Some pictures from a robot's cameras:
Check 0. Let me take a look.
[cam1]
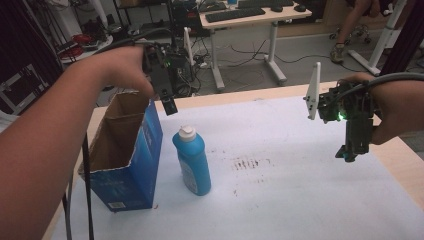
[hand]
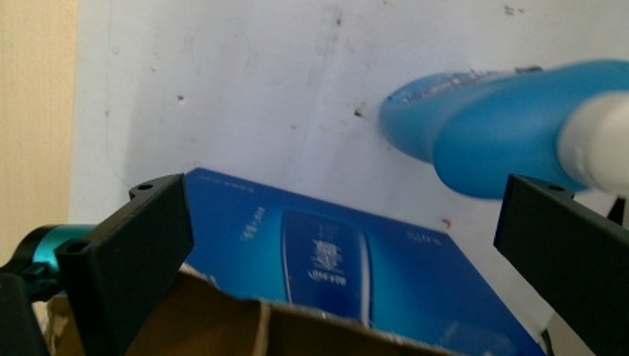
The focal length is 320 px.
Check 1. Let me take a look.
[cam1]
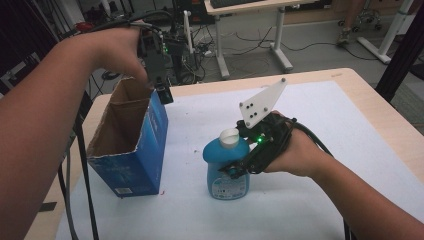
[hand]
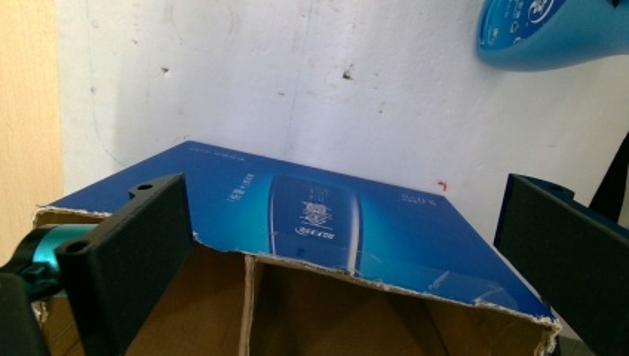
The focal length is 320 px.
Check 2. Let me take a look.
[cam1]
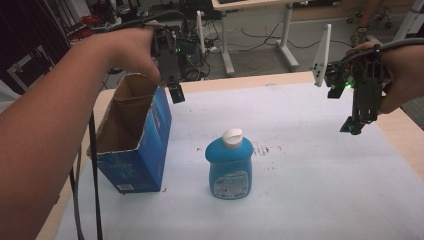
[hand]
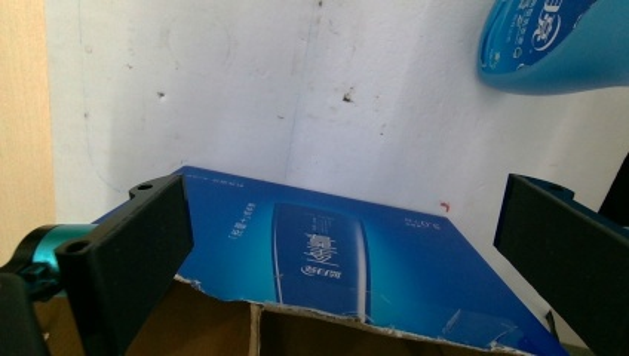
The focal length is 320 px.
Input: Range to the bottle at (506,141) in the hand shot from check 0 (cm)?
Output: 12.2 centimetres
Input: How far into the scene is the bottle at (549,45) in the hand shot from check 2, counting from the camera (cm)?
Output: 18.1 centimetres
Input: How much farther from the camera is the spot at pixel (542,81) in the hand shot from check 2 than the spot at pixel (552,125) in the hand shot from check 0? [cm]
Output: 8.0 centimetres
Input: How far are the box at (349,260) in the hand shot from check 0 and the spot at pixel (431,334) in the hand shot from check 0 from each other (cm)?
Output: 6.4 centimetres
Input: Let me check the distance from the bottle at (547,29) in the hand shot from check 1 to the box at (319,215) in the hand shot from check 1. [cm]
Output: 16.9 centimetres
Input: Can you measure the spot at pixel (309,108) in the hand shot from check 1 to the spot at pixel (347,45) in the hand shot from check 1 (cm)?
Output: 6.1 centimetres
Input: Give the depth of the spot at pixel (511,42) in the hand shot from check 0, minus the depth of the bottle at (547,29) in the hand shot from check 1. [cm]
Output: 8.3 centimetres
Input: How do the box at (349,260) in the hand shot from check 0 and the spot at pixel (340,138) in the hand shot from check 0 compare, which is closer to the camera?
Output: The box at (349,260) in the hand shot from check 0
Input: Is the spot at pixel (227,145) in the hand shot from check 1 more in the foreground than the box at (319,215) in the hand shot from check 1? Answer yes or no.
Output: No
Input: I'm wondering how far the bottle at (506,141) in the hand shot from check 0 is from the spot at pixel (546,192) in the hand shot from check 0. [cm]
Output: 4.8 centimetres
